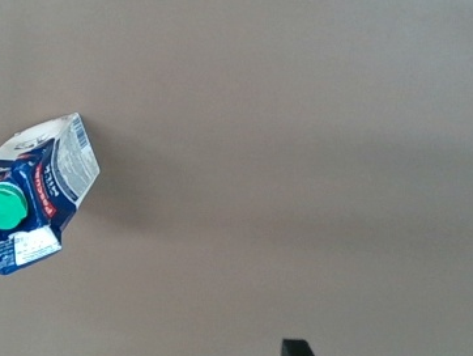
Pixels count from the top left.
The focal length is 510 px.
Lining up the fingers on the green cap at x=3, y=200 means moving them 0.105 m to the left and 0.013 m up.
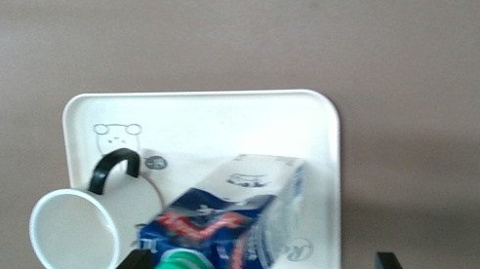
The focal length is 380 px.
Lining up the fingers on the tray at x=184, y=133 means moving them 0.102 m to the left and 0.022 m up.
